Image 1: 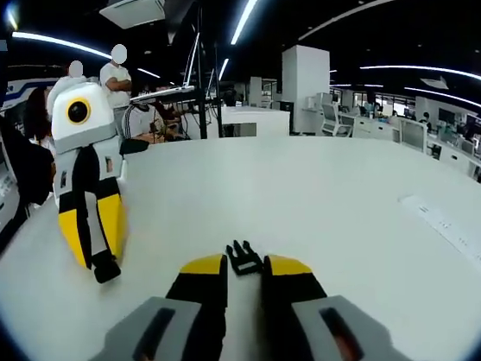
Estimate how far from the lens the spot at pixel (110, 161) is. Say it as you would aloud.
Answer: Fifteen centimetres.
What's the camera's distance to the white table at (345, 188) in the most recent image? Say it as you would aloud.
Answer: Twenty-three centimetres.
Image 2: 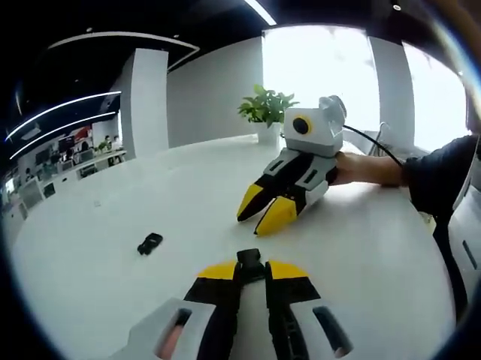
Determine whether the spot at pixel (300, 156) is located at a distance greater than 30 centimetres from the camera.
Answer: No.
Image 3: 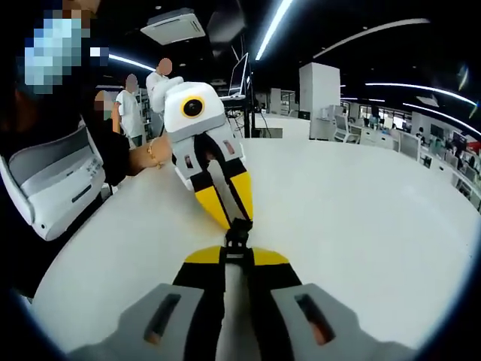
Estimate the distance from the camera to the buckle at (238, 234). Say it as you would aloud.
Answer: Fourteen centimetres.
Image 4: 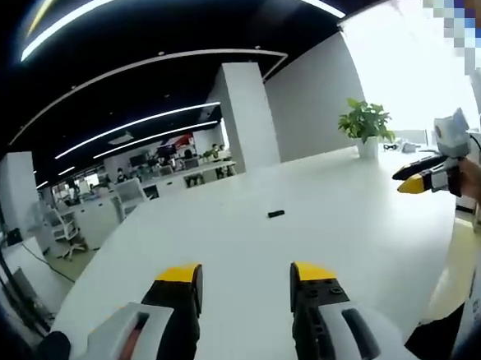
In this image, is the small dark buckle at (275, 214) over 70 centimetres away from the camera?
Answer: No.
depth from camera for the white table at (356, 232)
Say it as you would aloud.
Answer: Twenty-five centimetres.
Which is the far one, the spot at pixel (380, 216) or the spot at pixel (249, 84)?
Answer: The spot at pixel (249, 84).
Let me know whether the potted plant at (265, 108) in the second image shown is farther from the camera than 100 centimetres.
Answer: No.
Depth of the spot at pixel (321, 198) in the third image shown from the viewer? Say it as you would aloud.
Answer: Twenty-two centimetres.
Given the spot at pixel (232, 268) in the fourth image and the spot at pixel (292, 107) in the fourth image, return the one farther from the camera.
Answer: The spot at pixel (292, 107) in the fourth image.
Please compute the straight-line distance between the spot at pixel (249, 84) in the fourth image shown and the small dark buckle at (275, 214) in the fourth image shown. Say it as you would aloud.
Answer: Three hundred forty-six centimetres.
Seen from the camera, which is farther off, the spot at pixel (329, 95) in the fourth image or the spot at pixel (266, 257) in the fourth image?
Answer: The spot at pixel (329, 95) in the fourth image.
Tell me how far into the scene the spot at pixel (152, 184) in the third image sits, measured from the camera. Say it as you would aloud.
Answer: Twenty-seven centimetres.
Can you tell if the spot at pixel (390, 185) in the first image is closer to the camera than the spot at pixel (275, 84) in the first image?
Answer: Yes.
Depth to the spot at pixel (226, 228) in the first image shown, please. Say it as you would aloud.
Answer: Sixteen centimetres.
